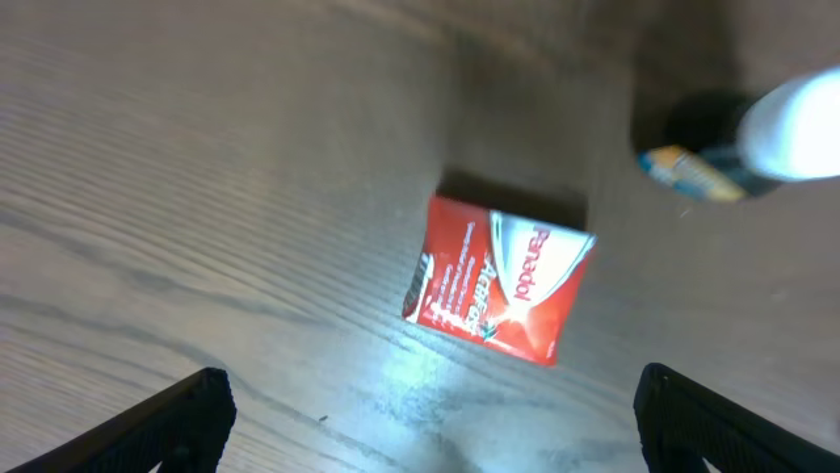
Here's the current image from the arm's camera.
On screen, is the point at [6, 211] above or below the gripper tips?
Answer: above
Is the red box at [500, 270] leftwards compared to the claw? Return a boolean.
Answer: false
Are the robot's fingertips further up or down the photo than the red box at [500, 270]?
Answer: down
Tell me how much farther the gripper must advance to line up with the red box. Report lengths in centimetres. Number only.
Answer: 11.2
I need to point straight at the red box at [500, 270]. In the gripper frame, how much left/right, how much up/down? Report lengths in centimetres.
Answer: right by 3.9 and down by 3.6
